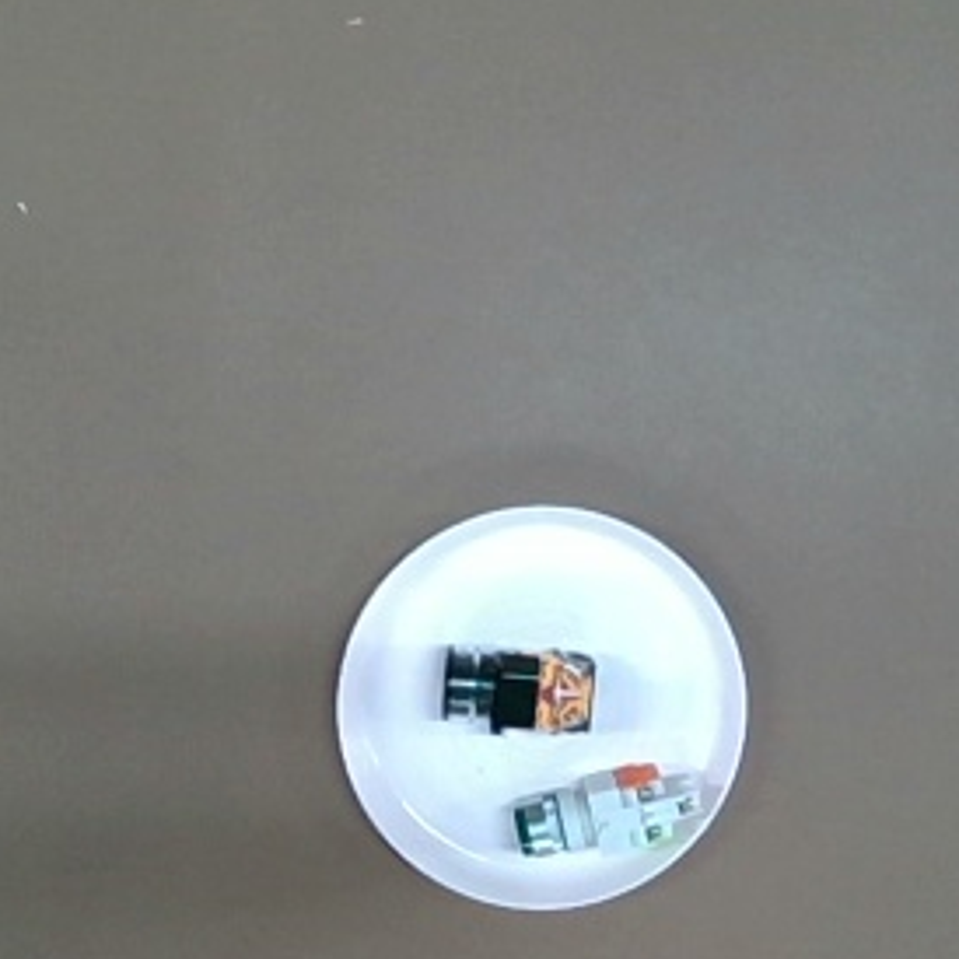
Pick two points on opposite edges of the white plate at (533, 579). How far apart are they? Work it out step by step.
Physical size ≈ 18.4 cm
Edges: (399, 851), (684, 566)
Size in pixels = sqrt((684 - 399)^2 + (851 - 566)^2) = 403 px
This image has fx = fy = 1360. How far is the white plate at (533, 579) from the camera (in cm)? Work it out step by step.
Depth = focal length * physical size / size in pixels = 1360 * 18.4 / 403 = 62.1 cm
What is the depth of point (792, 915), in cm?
64.5
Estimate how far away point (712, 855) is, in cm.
64.0
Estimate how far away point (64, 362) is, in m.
0.606
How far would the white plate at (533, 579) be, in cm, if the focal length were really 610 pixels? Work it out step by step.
Depth = focal length * physical size / size in pixels = 610 * 18.4 / 403 = 27.9 cm
